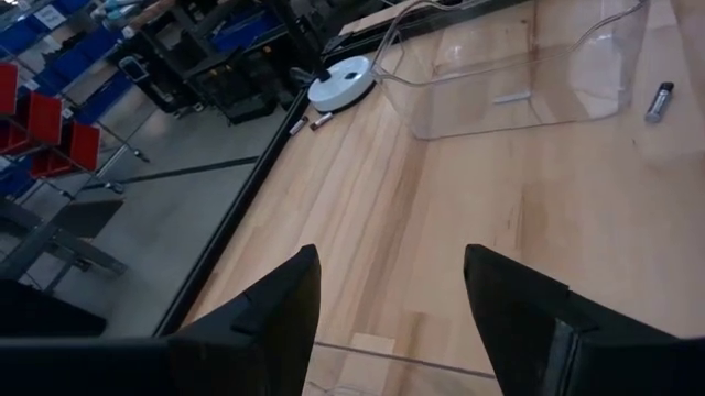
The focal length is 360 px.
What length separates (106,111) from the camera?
3917 mm

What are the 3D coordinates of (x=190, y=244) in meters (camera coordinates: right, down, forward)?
(-1.054, 0.279, 2.273)

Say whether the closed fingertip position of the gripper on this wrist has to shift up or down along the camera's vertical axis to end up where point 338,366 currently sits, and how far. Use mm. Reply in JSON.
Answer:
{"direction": "down", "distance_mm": 126}

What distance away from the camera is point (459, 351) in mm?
272

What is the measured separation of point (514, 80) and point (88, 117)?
15.071 feet

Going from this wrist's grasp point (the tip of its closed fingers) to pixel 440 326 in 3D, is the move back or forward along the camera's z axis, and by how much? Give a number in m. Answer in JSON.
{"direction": "forward", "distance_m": 0.183}

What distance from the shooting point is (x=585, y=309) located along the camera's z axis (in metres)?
0.065

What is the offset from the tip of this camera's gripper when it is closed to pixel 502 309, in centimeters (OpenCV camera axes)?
(2.4, 0.6, -2.8)

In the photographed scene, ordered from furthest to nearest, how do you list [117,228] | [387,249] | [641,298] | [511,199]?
[117,228], [387,249], [511,199], [641,298]

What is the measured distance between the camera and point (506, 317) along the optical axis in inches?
3.17

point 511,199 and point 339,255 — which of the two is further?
point 339,255

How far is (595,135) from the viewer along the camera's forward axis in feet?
1.100

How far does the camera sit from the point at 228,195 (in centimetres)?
243.8

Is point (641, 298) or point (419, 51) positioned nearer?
point (641, 298)

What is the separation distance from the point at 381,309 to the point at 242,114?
10.096 ft

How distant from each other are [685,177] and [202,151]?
337.6cm

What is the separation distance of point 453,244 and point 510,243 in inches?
1.98

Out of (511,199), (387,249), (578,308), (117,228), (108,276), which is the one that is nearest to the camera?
(578,308)

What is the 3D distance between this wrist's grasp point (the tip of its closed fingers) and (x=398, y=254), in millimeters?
253

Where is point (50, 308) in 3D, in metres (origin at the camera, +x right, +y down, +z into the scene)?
(-1.741, 0.614, 2.016)

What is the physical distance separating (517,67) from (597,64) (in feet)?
0.208

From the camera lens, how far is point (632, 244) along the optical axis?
0.261 meters

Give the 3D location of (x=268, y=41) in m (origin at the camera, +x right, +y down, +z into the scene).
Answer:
(-0.594, -1.098, 2.435)

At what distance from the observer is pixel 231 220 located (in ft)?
1.740

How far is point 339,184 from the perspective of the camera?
476 millimetres

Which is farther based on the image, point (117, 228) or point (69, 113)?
point (69, 113)

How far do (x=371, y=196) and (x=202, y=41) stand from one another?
11.382 ft
